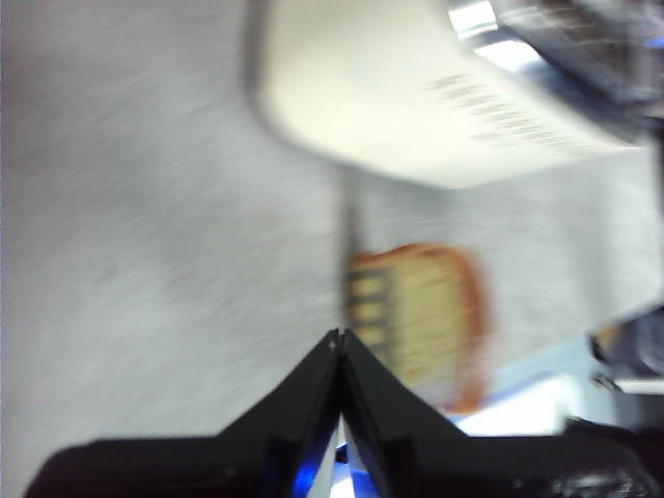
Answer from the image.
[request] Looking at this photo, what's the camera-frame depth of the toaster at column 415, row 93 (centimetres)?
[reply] about 26.0 cm
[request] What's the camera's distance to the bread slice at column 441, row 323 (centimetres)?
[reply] about 30.3 cm
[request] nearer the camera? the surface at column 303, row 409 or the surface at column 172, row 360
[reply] the surface at column 303, row 409
